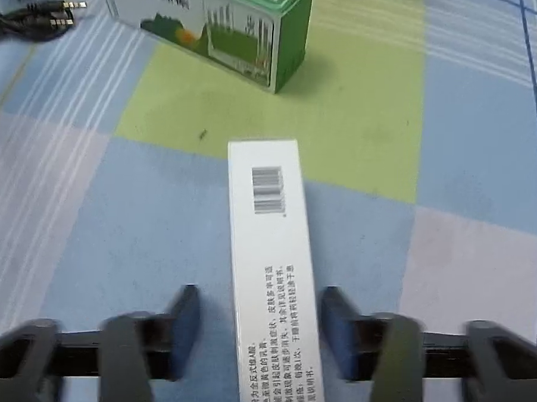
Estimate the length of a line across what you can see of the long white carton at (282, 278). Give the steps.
True size ≈ 2.3 cm
Opposite edges: (233, 282), (312, 277)
Size in pixels = √((312 − 233)² + (282 − 277)²) = 79 px
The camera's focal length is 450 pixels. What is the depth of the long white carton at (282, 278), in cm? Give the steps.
Depth = focal length × true size ÷ size in pixels = 450 × 2.3 ÷ 79 = 13.1 cm
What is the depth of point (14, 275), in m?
0.178
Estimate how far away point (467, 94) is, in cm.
22.5
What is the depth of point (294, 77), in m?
0.225
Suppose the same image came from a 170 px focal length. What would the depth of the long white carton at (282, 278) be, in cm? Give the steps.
Depth = focal length × true size ÷ size in pixels = 170 × 2.3 ÷ 79 = 4.9 cm
